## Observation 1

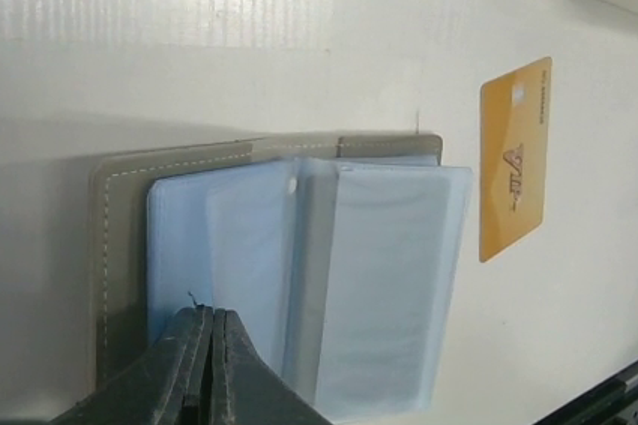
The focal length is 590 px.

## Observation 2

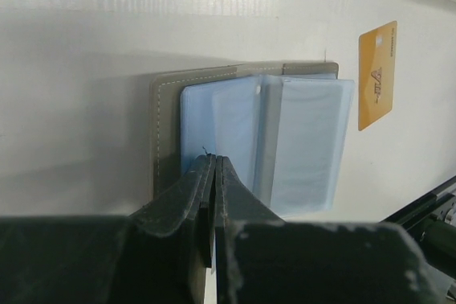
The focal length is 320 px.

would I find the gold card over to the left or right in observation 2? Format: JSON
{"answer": "right"}
